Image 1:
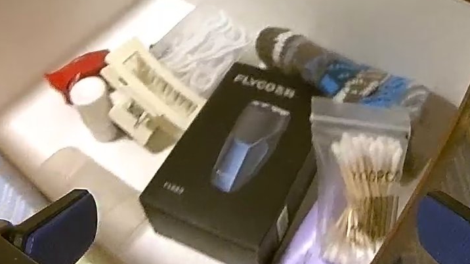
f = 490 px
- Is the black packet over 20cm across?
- no
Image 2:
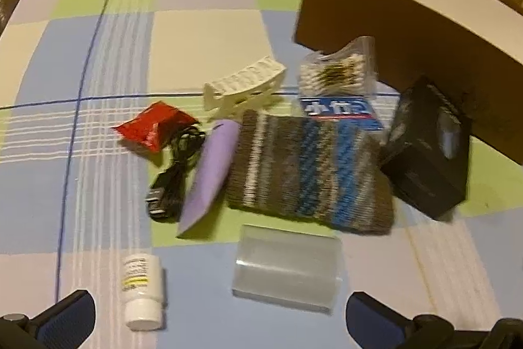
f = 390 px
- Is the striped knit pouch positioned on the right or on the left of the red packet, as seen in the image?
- right
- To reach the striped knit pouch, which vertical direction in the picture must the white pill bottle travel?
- up
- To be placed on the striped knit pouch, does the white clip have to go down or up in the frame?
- down
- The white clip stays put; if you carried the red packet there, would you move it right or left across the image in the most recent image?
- right
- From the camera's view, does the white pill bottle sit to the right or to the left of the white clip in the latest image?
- left
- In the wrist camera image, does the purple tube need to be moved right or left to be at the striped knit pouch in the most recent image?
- right
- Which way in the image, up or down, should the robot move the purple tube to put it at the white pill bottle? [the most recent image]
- down
